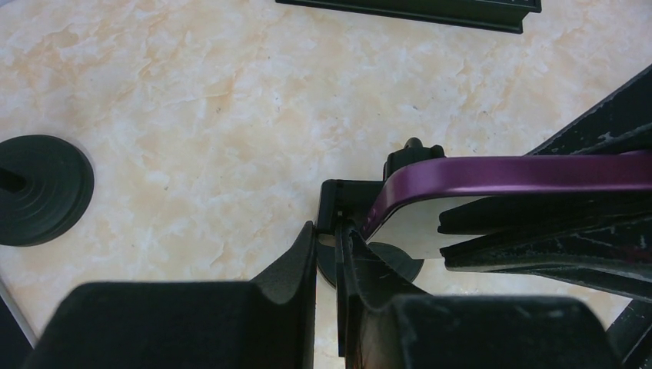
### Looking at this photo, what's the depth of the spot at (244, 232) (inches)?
approximately 13.2in

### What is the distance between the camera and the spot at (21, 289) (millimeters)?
approximately 308mm

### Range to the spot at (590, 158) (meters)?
approximately 0.064m

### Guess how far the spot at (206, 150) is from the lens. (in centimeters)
approximately 35.5cm

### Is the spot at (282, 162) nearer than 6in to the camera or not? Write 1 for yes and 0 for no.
0

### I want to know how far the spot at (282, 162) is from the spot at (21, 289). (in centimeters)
approximately 27.2cm

